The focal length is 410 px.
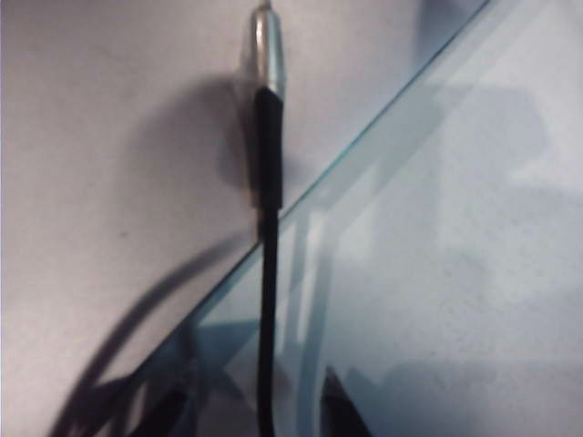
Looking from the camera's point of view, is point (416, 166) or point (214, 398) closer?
point (214, 398)

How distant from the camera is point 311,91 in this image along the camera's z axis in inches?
4.12

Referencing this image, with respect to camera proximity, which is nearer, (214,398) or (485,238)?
(214,398)

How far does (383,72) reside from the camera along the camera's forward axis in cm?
10.9

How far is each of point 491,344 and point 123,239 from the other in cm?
10.6

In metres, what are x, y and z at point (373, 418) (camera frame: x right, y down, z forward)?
(0.020, 0.055, 0.114)

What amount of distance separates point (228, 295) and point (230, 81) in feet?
0.178

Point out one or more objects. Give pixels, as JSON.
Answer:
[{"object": "cord", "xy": [266, 301]}]

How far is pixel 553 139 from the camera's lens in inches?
5.38

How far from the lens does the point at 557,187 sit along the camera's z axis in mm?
135

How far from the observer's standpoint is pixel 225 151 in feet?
0.325

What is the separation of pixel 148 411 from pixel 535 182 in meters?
0.131

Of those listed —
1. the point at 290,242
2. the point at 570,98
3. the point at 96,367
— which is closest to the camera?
the point at 96,367

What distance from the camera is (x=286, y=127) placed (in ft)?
0.336

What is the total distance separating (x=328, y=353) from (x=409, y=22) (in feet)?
0.305

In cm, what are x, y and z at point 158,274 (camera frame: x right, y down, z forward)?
(-3.2, 1.2, 9.3)

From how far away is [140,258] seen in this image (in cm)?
9.3

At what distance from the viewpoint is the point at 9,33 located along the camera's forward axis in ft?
0.306
